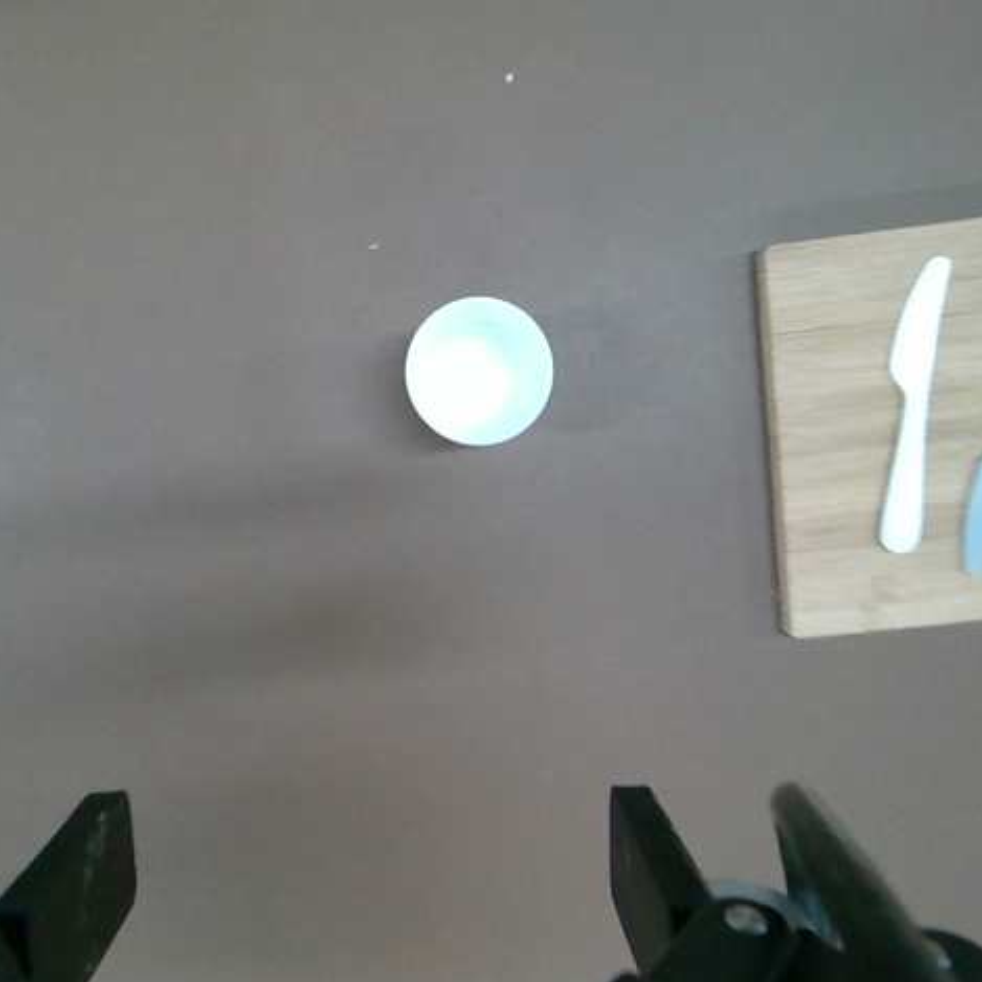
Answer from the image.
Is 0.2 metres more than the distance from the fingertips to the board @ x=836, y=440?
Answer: no
